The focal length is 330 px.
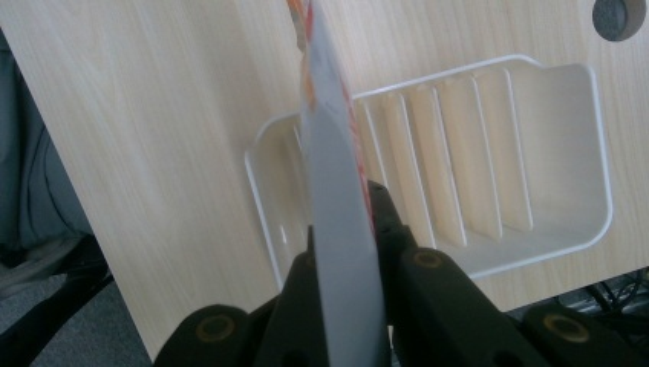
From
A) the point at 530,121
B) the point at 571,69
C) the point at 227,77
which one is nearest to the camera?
the point at 571,69

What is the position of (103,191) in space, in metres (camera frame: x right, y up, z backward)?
(-0.201, -0.008, -0.302)

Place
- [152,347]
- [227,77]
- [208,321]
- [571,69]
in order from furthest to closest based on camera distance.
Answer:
1. [152,347]
2. [227,77]
3. [571,69]
4. [208,321]

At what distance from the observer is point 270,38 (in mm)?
287

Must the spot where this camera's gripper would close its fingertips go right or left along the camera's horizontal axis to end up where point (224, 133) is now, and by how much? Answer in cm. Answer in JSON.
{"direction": "left", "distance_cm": 9.8}

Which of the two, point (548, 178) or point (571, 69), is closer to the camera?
point (571, 69)

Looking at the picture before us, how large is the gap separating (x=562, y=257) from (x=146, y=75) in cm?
43.5

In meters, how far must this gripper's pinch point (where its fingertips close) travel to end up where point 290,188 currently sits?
0.20

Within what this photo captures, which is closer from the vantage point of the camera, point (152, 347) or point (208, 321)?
point (208, 321)

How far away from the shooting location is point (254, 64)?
0.29 metres

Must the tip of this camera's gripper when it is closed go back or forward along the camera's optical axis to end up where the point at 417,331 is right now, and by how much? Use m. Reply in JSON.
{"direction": "back", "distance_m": 0.051}

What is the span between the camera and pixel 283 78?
294 millimetres

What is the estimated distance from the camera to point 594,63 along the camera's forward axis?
0.31 meters

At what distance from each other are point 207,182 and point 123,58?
12.7 cm

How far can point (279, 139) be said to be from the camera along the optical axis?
0.30m

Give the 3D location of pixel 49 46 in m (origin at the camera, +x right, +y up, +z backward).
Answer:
(-0.232, 0.116, -0.279)

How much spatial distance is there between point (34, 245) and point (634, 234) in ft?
2.25

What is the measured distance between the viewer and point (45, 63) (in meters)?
0.28

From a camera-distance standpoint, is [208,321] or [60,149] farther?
[60,149]

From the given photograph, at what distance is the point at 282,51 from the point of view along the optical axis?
0.950 feet

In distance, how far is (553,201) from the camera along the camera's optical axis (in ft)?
0.86

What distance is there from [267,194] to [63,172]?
0.773 feet

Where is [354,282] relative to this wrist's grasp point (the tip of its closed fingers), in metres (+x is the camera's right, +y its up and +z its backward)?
(-0.002, -0.014, 0.042)

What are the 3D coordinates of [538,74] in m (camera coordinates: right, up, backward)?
(0.160, 0.082, -0.247)

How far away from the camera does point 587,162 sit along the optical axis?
0.23m

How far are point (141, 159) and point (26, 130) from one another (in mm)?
168
